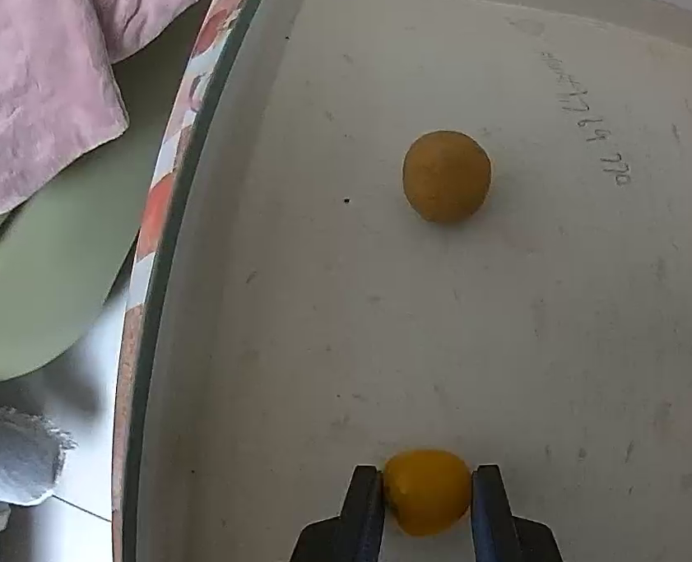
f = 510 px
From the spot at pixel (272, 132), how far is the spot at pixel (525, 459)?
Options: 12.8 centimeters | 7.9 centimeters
12.8 centimeters
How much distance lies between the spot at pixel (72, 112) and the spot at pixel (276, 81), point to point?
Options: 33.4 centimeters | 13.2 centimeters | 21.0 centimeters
33.4 centimeters
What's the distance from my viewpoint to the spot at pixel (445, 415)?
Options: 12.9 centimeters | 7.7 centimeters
12.9 centimeters
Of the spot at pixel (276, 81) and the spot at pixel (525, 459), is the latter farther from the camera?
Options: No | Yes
No
